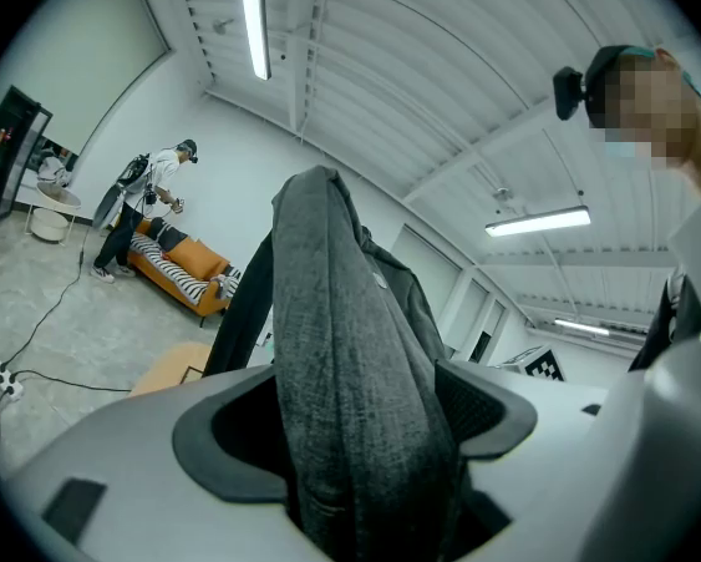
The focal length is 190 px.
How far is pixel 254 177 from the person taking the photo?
212.9cm

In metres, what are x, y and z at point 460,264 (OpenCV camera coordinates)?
(2.007, -0.297, 3.115)

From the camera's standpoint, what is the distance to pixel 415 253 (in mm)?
2884

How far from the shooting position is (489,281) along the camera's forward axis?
3.367m

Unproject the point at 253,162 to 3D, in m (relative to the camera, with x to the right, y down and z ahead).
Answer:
(-1.298, -1.546, 2.101)

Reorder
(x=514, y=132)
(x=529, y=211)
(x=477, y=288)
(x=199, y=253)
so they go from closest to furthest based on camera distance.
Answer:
1. (x=514, y=132)
2. (x=529, y=211)
3. (x=199, y=253)
4. (x=477, y=288)

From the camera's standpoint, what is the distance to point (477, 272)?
323.2 centimetres

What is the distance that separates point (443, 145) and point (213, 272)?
2.778 metres

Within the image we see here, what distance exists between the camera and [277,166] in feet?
7.181

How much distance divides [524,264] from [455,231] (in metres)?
1.221

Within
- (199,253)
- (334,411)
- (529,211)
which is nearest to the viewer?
(334,411)

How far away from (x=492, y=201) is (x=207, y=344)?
3325mm

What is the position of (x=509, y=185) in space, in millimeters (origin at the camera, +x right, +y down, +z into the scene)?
(1532, -939, 1342)

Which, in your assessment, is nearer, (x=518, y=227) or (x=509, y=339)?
(x=518, y=227)

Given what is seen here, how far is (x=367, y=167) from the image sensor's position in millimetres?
2336

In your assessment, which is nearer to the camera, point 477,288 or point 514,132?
point 514,132

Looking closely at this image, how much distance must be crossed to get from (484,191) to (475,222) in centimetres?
67.4

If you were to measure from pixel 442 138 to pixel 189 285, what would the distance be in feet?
9.217

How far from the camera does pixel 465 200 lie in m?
1.984

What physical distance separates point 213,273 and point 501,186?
3.128m

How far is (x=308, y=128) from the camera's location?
82.24 inches

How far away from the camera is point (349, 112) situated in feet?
5.381

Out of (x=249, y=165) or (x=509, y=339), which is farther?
(x=509, y=339)
